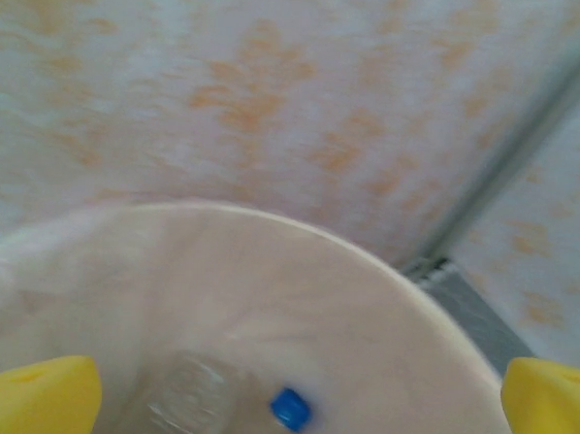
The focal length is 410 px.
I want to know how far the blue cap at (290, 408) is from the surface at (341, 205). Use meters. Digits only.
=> 0.158
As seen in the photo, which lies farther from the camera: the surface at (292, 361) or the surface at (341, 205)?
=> surface at (341, 205)
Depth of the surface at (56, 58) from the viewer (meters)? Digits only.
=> 0.121
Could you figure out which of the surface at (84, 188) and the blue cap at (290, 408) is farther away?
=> blue cap at (290, 408)
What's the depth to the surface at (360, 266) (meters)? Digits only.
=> 0.189
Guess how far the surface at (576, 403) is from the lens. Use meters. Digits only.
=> 0.069
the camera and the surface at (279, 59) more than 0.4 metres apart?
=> no
